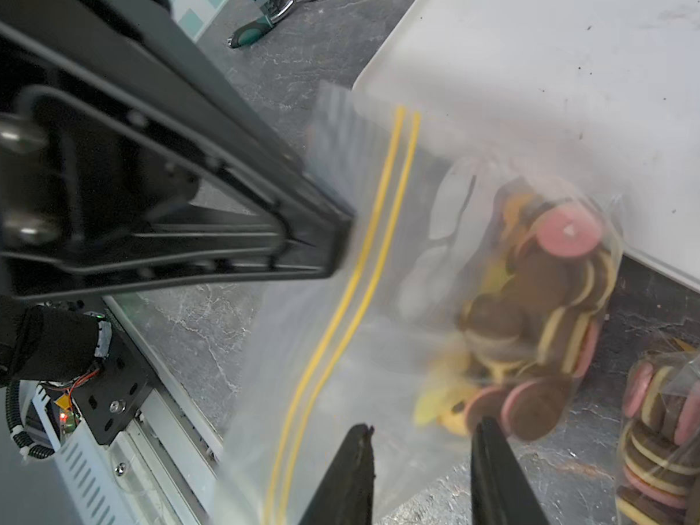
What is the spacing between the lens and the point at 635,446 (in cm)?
17.9

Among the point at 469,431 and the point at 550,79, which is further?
the point at 550,79

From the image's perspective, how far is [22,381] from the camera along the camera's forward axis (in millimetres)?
491

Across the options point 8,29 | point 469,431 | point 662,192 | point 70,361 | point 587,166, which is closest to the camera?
point 8,29

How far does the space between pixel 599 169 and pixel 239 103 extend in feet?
0.883

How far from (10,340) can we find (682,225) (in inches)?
20.32

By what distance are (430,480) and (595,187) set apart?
22.7 cm

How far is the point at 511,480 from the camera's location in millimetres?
73

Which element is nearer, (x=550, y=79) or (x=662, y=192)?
(x=662, y=192)

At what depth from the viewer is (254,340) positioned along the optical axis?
37.2cm

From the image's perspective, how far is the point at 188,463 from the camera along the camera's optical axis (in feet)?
1.202

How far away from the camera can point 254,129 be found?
10.2cm

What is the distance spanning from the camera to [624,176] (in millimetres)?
252

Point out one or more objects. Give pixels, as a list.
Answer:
- clear ziploc bag [351,319]

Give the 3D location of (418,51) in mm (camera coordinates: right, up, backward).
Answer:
(72, 206, -385)

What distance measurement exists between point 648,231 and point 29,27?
0.307m

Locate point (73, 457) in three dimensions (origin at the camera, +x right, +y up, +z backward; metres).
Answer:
(-0.253, -0.169, -0.431)

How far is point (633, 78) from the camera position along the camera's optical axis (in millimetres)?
267
